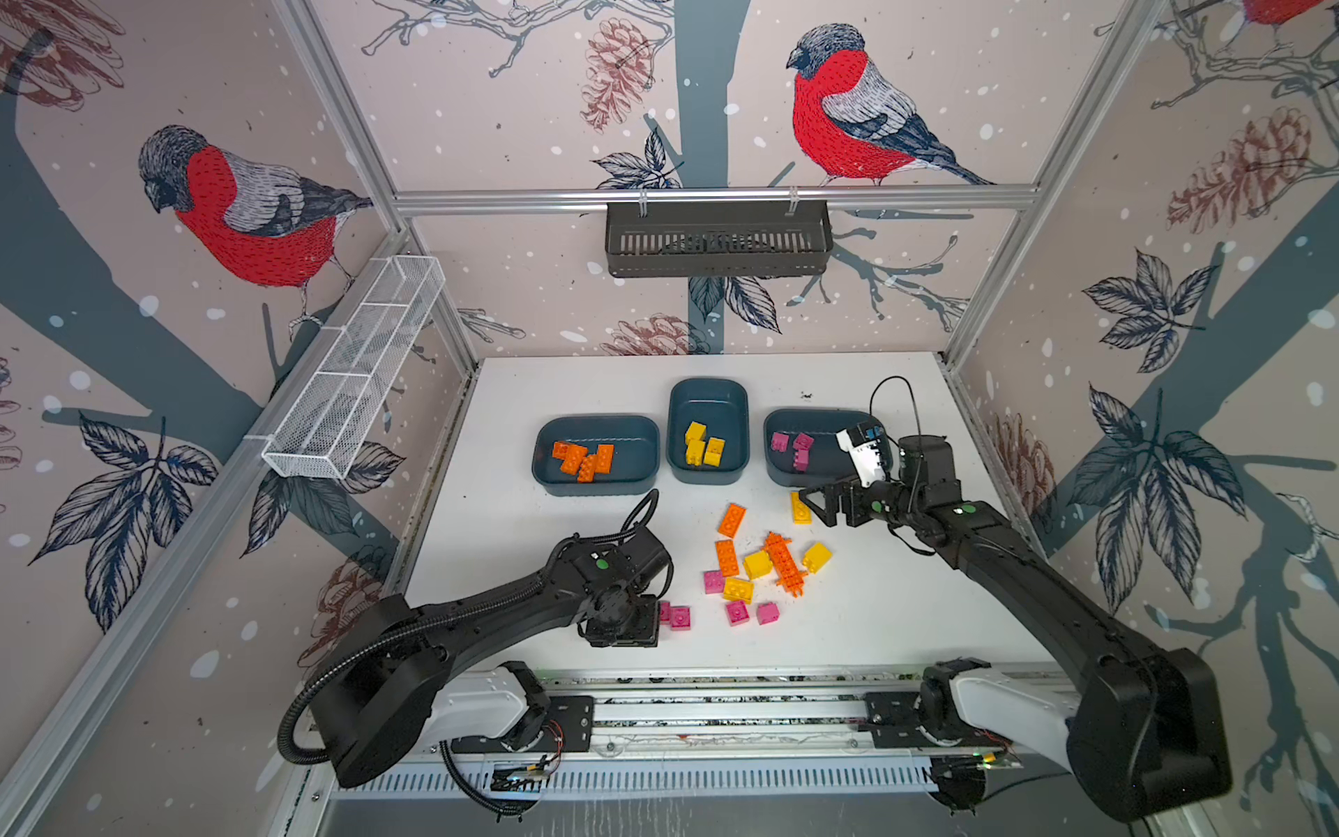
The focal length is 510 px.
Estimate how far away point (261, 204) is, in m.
0.70
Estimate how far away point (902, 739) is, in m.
0.73
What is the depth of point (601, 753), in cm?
72.4
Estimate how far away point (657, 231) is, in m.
0.98
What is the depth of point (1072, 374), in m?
0.89
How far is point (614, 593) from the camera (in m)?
0.60
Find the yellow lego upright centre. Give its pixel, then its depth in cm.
(715, 447), 105.8 cm
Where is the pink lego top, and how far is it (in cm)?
(803, 442), 106.4 cm
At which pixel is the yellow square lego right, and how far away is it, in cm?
(815, 557), 89.9 cm
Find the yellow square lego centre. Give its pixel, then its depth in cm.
(757, 566), 89.3 cm
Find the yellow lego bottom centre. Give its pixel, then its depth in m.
(735, 590), 0.871 m
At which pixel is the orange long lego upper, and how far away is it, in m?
(733, 515), 0.968 m
